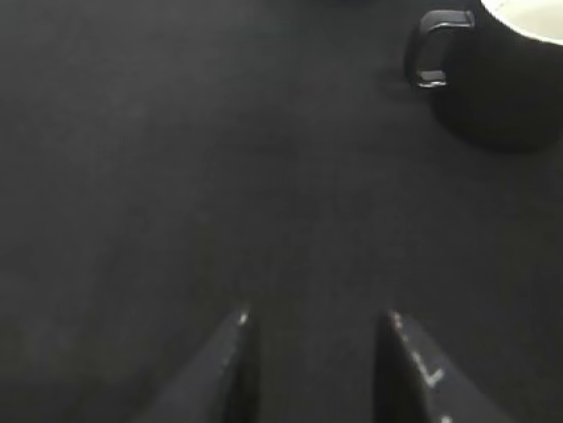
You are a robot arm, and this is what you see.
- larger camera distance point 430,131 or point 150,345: Point 430,131.
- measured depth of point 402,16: 0.494m.
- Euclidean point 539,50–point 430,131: 0.084m.
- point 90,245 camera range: 0.337m.
